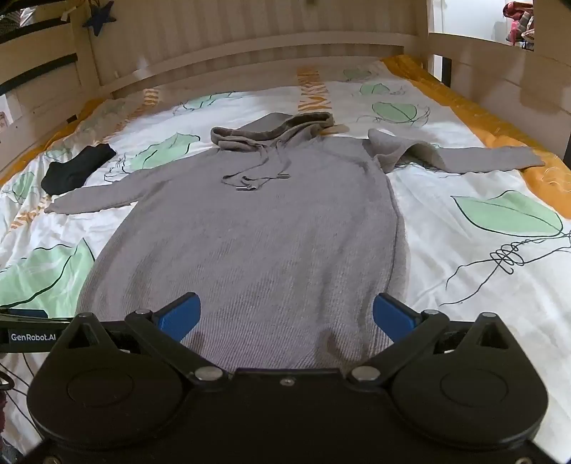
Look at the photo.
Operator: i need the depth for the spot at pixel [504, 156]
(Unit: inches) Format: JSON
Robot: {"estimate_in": 15.6}
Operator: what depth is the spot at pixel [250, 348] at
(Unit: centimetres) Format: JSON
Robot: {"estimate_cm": 19.8}
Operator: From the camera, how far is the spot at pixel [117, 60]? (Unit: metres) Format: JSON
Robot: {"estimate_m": 1.063}
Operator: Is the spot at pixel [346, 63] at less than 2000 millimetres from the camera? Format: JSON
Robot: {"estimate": true}
